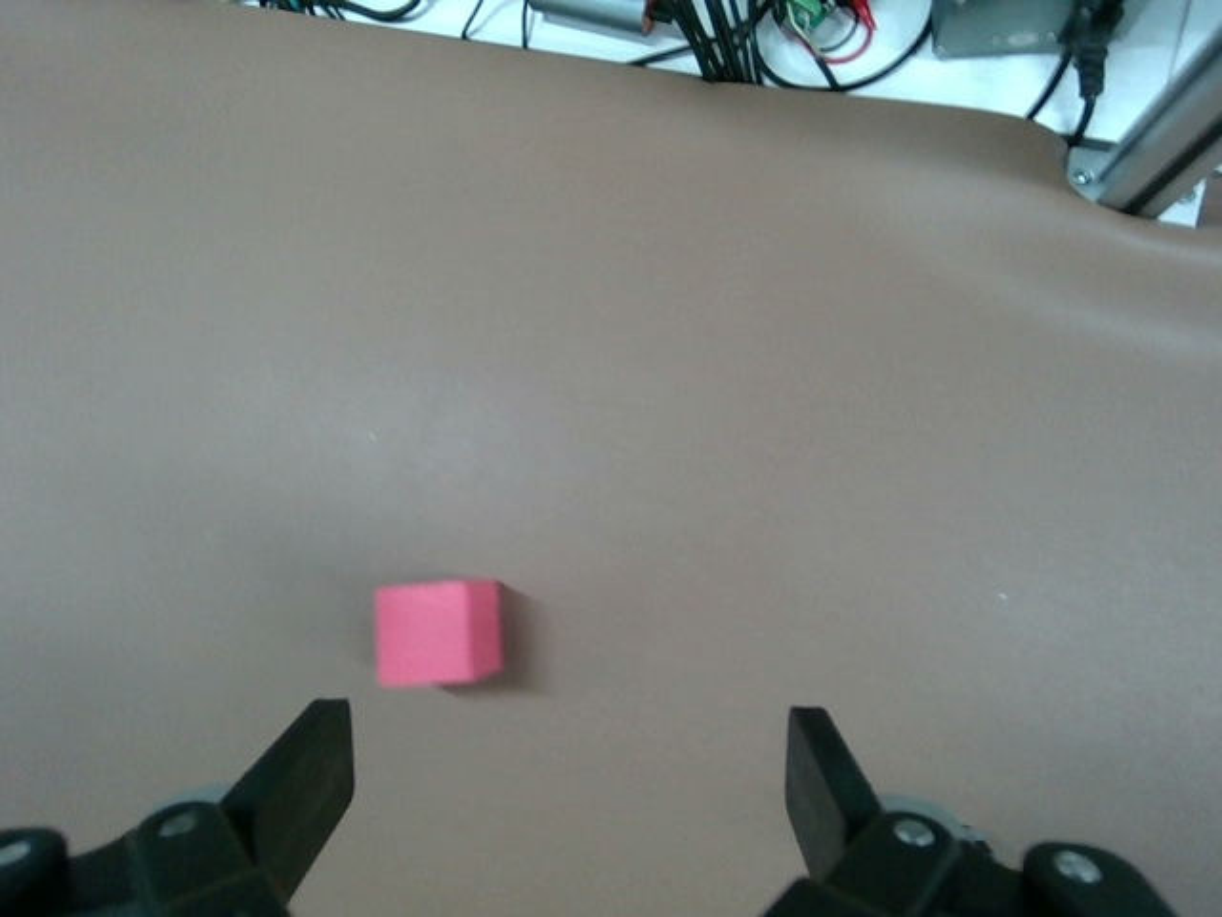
1. Can you estimate how wide the red cube actually is? Tell me briefly.
Somewhere near 81 millimeters.
2. Estimate the distance between the camera and the red cube. Answer in a sentence.
It's 441 millimeters away.
